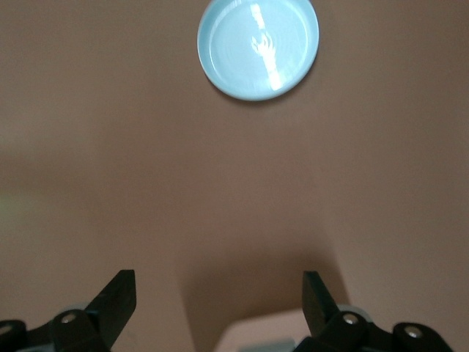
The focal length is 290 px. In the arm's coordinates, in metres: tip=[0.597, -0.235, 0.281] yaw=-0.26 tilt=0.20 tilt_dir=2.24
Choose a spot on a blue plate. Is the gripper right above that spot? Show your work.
Blue plate: pixel (258, 49)
Spot straight below the gripper: (259, 223)
Gap right in the image ≈ 0.006 m
Gap up in the image ≈ 0.272 m
Image right, in the arm's axes = (cos(yaw), sin(yaw)) = (cos(-0.26), sin(-0.26)) = (0.966, -0.257)
Image up, in the arm's axes = (-sin(yaw), cos(yaw)) = (0.257, 0.966)
Move = gap right × image right + gap up × image up = 0.006 × (0.966, -0.257) + 0.272 × (0.257, 0.966) = (0.076, 0.261) m
New position = tip + move = (0.597, -0.235) + (0.076, 0.261) = (0.673, 0.026) m
Distance to move = √(0.076² + 0.261²) = 0.272 m
Lined up (within 0.02 m)? 0.272 ≥ 0.02, so no
